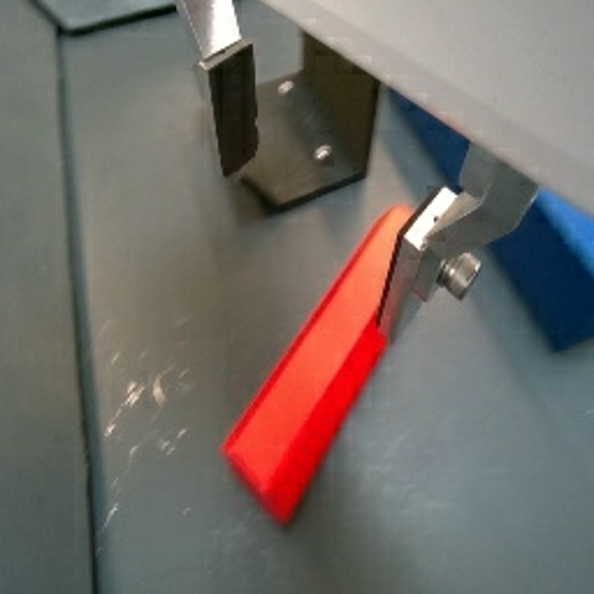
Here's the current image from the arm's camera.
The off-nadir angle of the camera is 35°.
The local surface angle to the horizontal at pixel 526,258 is 89°.
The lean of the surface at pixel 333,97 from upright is 2°.
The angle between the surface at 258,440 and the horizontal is 2°.
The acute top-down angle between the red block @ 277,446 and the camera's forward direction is 37°.
